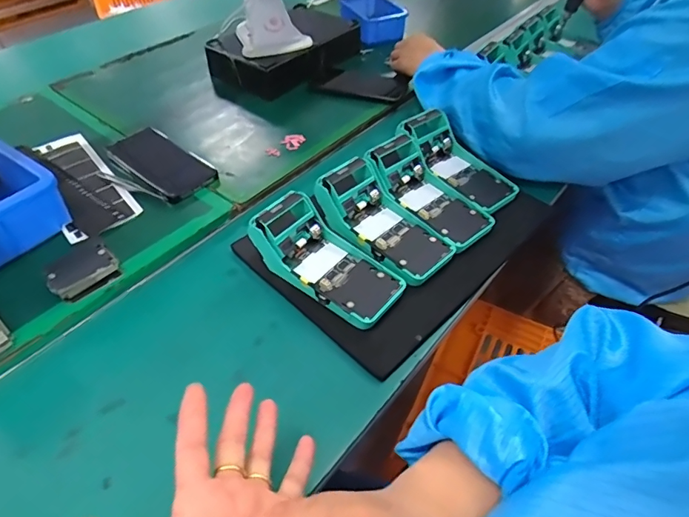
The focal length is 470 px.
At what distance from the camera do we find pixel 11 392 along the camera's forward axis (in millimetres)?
438

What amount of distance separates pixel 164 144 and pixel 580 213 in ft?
1.986

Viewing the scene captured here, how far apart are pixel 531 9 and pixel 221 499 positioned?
3.875 feet

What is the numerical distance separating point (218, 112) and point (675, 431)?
2.472ft

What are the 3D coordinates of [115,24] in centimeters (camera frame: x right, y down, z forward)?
(-93.5, -96.0, 191.5)

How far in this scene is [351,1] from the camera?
0.927 metres

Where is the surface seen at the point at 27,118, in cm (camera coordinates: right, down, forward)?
(-51.5, -22.7, 76.1)

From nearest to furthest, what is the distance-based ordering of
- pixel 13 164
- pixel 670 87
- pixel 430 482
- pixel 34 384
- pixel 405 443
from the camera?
pixel 430 482 < pixel 405 443 < pixel 34 384 < pixel 670 87 < pixel 13 164

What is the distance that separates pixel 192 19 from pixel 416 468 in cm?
213.1

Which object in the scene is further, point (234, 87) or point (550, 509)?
point (234, 87)

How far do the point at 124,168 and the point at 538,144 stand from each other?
1.784ft

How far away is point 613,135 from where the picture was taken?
533mm

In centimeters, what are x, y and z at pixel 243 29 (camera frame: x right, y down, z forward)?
(-17.0, -38.4, 78.6)

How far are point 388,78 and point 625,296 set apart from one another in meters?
0.535

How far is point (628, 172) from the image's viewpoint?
0.593 metres

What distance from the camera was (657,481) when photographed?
0.221m

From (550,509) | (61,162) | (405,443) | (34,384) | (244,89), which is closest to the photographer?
(550,509)

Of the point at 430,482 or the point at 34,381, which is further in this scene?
the point at 34,381

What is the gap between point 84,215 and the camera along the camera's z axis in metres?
0.578

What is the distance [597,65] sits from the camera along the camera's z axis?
506mm

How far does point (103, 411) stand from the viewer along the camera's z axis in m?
0.424

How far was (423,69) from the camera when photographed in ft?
2.243
